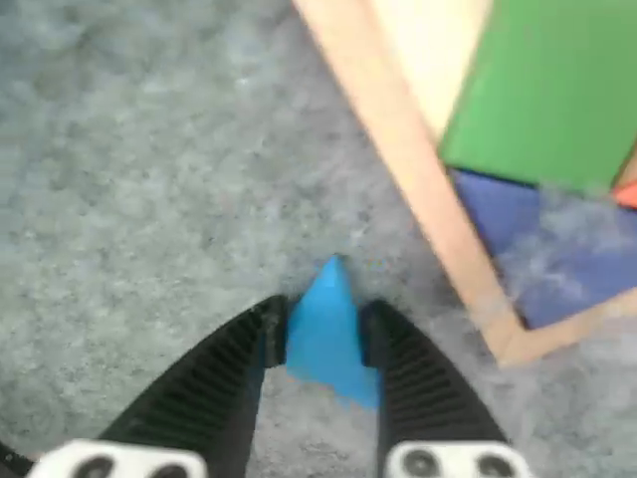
Let me know the depth of the tray at column 398, row 130. (in cm)
=> 8.7 centimetres from the camera.
So how far away from us is the spot at column 165, row 51 in this picture? (in cm)
=> Around 9.0 centimetres.
How much distance separates the camera from the spot at column 220, row 84? (in cm)
=> 9.3 centimetres from the camera.
Is the spot at column 584, row 396 or is the spot at column 265, row 87 the farther one from the camera?
=> The spot at column 584, row 396, by depth.
